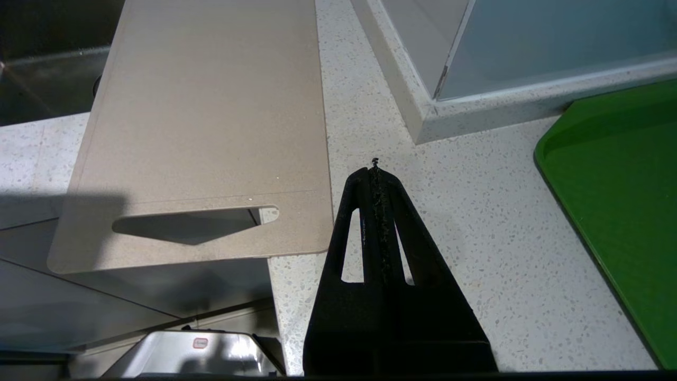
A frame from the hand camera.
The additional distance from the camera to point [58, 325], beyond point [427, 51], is 417 millimetres.
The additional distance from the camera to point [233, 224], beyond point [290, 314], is 43 millimetres.
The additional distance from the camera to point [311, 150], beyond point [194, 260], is 63 millimetres.
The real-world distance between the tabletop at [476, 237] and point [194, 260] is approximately 255 millimetres.
